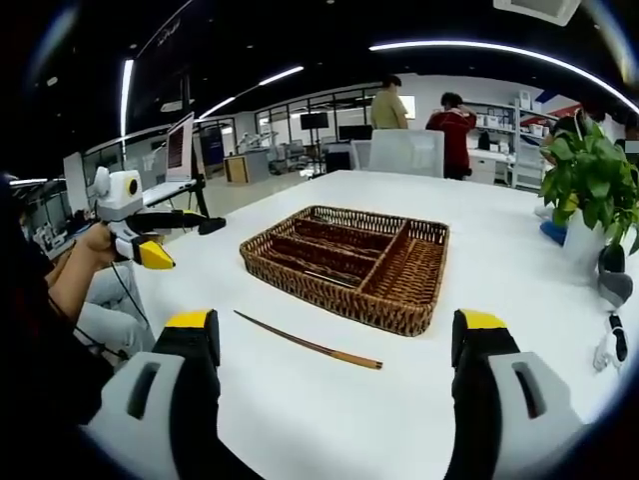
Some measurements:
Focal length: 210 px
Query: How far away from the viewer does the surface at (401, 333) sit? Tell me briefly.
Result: About 236 mm from the camera.
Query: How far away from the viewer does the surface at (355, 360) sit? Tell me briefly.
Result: About 211 mm from the camera.
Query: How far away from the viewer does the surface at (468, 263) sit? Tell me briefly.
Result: About 359 mm from the camera.
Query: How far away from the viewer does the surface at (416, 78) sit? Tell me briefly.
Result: About 3823 mm from the camera.
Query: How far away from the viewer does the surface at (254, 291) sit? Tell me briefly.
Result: About 342 mm from the camera.
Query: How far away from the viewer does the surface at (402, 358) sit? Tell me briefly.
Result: About 204 mm from the camera.
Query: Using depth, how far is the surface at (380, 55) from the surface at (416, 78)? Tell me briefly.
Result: Estimated: 1145 mm.
